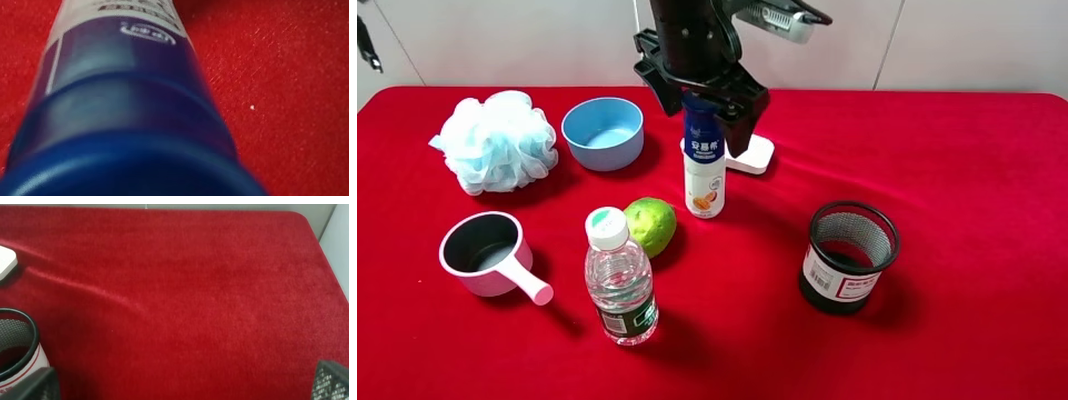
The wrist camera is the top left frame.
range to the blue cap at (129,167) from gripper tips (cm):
5
